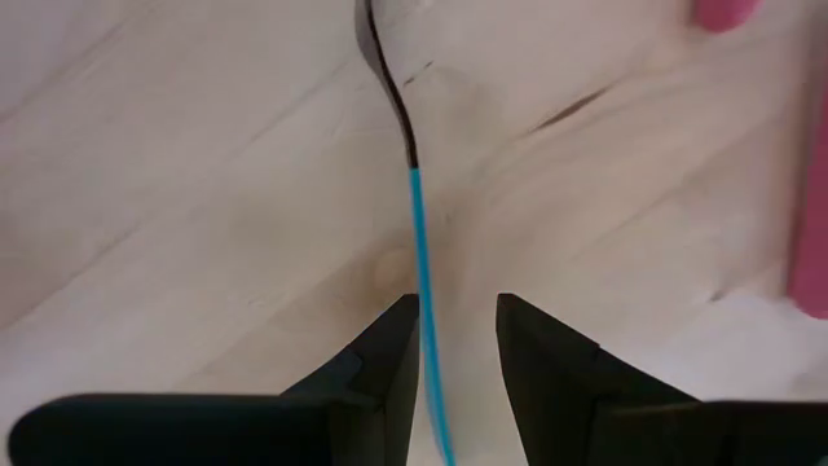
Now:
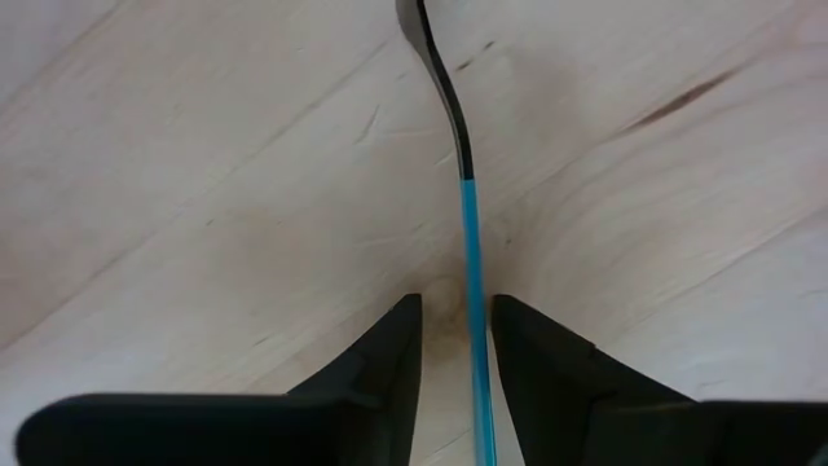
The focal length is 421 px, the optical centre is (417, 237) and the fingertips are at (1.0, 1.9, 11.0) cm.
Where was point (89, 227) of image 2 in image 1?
[91, 212]
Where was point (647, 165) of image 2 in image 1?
[550, 156]
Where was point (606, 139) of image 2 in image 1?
[518, 137]
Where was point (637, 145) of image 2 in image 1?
[542, 142]
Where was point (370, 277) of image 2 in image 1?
[339, 249]
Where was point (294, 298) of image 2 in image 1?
[275, 270]
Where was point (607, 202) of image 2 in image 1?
[522, 185]
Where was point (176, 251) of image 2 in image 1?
[171, 234]
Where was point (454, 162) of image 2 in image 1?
[403, 155]
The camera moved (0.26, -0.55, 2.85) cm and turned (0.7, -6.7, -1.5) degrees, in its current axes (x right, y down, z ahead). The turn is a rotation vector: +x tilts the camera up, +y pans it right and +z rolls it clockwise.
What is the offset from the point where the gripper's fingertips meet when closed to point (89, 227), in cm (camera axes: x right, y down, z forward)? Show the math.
In image 1: (91, 212)
Lens distortion: small
Corrected for the turn = (91, 212) rotated by (-0.7, 6.7, 1.5) degrees = (164, 212)
Disparity in x = 164 - 89 = 75 px
Pixels from centre = 164 - 417 = -253 px
Depth = (focal length × move right - pixels from centre × move ahead) / disparity = (421 × 0.26 - (-253) × 2.85) / 75 = (109.46 - (-721.05)) / 75 = 830.51 / 75 = 11.1 cm
Right of the camera ≈ -8.8 cm
Down from the camera ≈ -0.3 cm
From the fingertips = (right, down, depth) - fingertips = (-8.8, -0.3, 11.1) - (1.0, 1.9, 11.0) = (-9.8, -2.2, 0.1) cm
Between the fingers? no
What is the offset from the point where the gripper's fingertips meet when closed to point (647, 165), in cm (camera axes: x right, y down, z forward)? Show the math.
In image 1: (550, 156)
Lens distortion: small
Corrected for the turn = (550, 156) rotated by (-0.7, 6.7, 1.5) degrees = (608, 162)
Disparity in x = 608 - 647 = -39 px
Pixels from centre = 608 - 417 = 191 px
Depth = (focal length × move right - pixels from centre × move ahead) / disparity = (421 × 0.26 - 191 × 2.85) / (-39) = (109.46 - 544.35) / (-39) = -434.89 / (-39) = 11.2 cm
Right of the camera = (x - centre x) × depth / focal length = (647 - 417) × 11.2 / 421 = 6.1 cm
Down from the camera = (y - centre y) × depth / focal length = (165 - 237) × 11.2 / 421 = -1.9 cm
From the fingertips = (right, down, depth) - fingertips = (6.1, -1.9, 11.2) - (1.0, 1.9, 11.0) = (5.1, -3.8, 0.2) cm
Between the fingers? no
